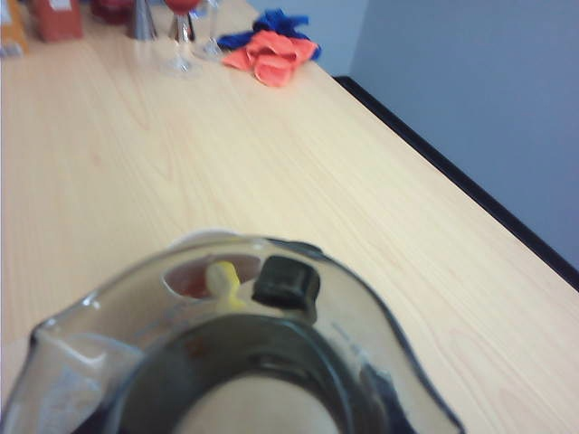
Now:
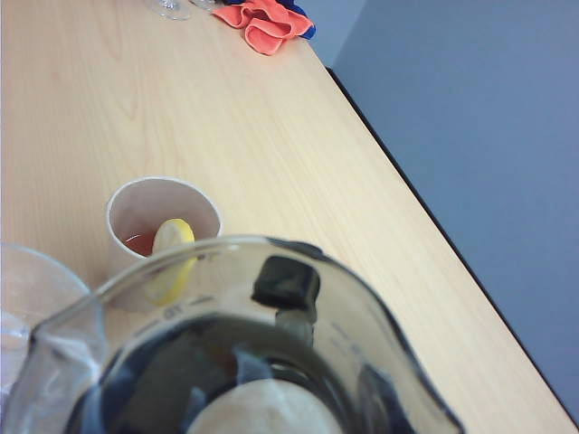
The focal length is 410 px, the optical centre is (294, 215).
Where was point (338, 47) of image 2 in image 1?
[353, 56]
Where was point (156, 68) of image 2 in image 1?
[182, 127]
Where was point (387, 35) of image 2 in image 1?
[398, 31]
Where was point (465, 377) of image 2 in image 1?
[548, 358]
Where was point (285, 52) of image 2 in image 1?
[297, 80]
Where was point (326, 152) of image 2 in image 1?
[354, 163]
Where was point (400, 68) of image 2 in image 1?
[418, 59]
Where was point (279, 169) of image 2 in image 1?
[311, 191]
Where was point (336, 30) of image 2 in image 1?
[346, 41]
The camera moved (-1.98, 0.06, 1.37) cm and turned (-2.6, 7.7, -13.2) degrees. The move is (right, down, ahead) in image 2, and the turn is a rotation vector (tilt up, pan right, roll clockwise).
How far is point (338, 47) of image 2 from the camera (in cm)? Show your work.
In image 1: (353, 56)
Lens distortion: small
With the camera's turn undone = (353, 56) rotated by (2.6, -7.7, 13.2) degrees = (335, 49)
Disparity in x = 335 − 338 = -3 px, too small to triangulate
Depth ≈ 237.5 cm
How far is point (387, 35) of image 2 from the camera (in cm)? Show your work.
In image 1: (398, 31)
Lens distortion: small
With the camera's turn undone = (398, 31) rotated by (2.6, -7.7, 13.2) degrees = (383, 37)
Disparity in x = 383 − 387 = -4 px, too small to triangulate
Depth ≈ 205.2 cm
